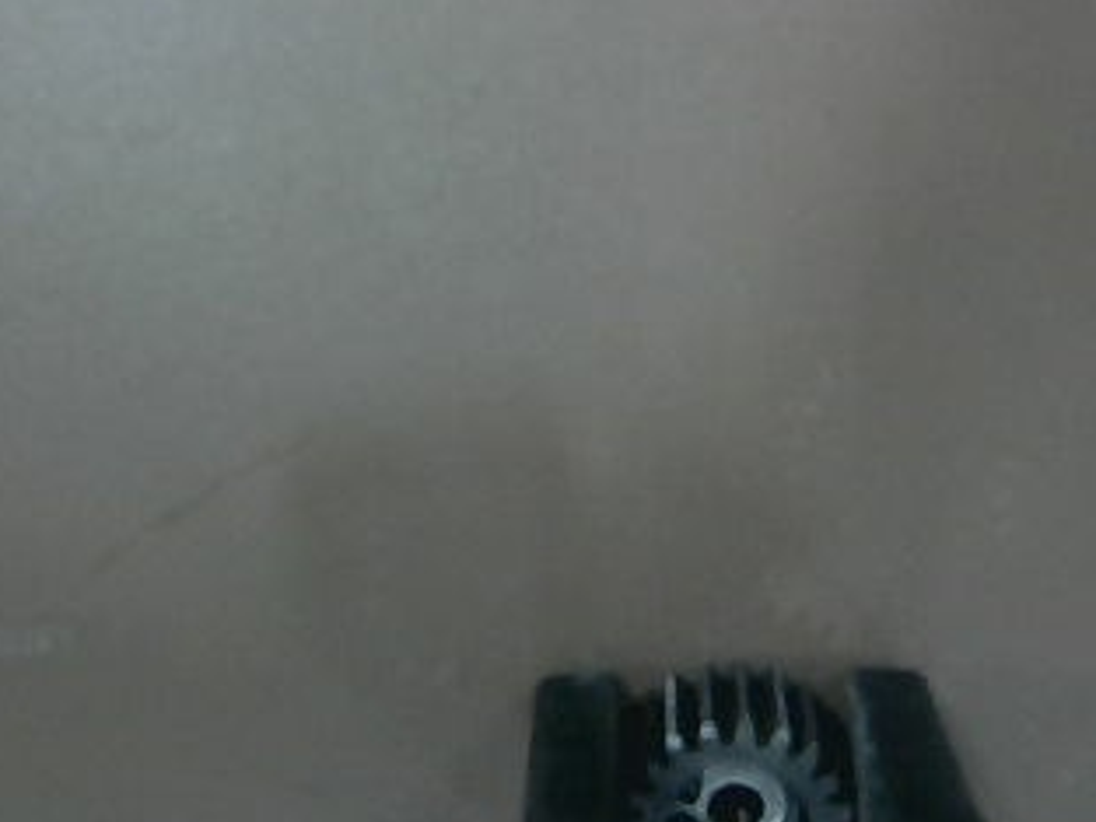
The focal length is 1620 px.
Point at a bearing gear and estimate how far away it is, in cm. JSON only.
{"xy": [744, 820], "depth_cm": 13.1}
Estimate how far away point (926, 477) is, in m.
0.150
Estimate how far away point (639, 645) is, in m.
0.153
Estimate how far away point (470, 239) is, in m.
0.143
